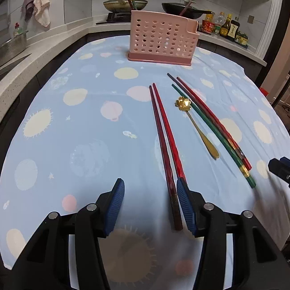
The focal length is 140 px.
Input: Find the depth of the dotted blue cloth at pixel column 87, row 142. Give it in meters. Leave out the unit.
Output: 0.168
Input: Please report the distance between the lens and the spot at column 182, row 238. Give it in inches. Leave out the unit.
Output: 4.4
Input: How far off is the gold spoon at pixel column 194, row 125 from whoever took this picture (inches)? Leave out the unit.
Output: 7.9
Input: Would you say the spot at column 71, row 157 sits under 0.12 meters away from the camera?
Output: Nope
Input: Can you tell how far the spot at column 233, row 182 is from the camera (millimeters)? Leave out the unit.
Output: 151
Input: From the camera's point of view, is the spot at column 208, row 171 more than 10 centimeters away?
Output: Yep
